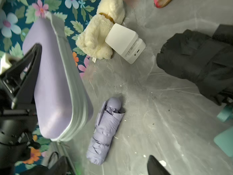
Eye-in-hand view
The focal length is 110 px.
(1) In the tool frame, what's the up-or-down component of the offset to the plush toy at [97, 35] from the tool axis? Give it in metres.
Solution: Up 0.096 meters.
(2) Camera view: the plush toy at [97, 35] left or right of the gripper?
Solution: Left.
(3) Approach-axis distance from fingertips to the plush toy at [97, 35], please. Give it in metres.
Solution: 0.383 meters.
